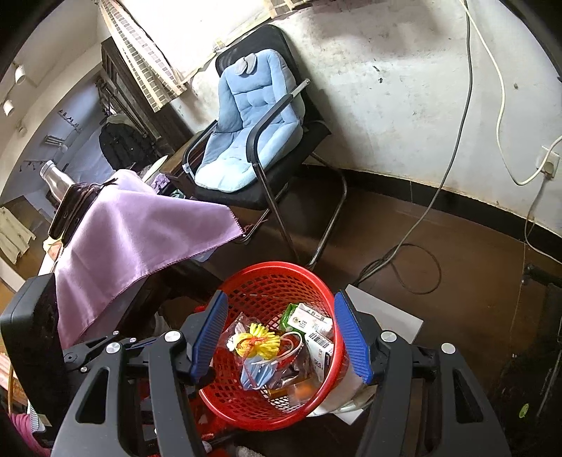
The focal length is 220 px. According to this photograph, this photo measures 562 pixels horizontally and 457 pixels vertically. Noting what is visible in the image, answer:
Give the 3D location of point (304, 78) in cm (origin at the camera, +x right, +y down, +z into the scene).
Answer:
(8.7, -62.3, 66.8)

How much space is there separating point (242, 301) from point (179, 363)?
252 mm

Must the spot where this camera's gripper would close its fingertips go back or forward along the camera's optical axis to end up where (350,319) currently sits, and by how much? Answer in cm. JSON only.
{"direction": "back", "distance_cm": 3.4}

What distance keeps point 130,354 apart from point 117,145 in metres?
2.917

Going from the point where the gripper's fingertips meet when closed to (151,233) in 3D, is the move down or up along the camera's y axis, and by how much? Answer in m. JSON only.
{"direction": "up", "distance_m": 0.043}

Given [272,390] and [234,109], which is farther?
[234,109]

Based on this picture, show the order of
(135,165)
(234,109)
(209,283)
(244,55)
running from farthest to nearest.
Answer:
1. (135,165)
2. (234,109)
3. (244,55)
4. (209,283)

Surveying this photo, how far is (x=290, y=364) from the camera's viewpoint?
9.79 inches

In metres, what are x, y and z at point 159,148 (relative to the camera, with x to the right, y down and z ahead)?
(-1.332, -0.983, 1.933)

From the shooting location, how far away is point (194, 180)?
89.6cm

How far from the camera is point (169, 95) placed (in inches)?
41.93

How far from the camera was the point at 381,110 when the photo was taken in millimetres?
603

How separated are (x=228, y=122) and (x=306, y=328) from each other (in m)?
0.953

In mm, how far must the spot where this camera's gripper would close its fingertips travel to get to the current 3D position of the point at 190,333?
63

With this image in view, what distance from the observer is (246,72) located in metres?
0.649

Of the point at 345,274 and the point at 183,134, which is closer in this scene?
the point at 345,274

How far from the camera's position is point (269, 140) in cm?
64.6

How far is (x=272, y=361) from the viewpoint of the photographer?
0.783 feet

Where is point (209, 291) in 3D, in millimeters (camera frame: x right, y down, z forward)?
(-127, 91, 352)

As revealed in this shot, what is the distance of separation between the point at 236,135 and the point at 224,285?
2.807ft

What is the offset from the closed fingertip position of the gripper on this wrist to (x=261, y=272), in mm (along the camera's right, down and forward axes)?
(-28, 8, 155)

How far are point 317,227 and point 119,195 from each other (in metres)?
0.906

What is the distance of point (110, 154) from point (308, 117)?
8.594 ft

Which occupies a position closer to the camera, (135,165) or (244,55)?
(244,55)

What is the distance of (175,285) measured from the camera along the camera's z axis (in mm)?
322

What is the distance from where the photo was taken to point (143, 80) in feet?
2.958

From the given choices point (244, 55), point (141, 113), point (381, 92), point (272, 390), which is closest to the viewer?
point (272, 390)
